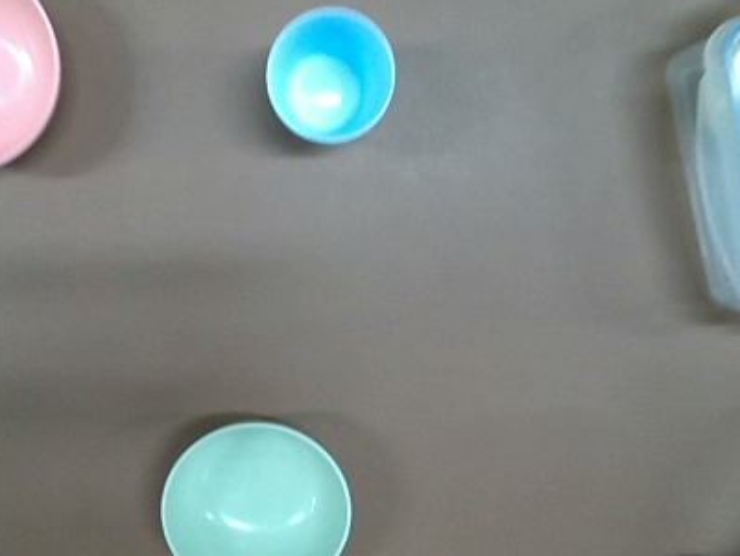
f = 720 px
(1) In a vertically flipped version of this photo, is the larger mint-green bowl seen at 255,508 on the right or left?
Solution: Left.
(2) A vertical line starts at the photo's centre and slides sideways. To cross the larger mint-green bowl seen at 255,508 before reaching a side edge, which way should it slide, left or right?
Solution: Left.
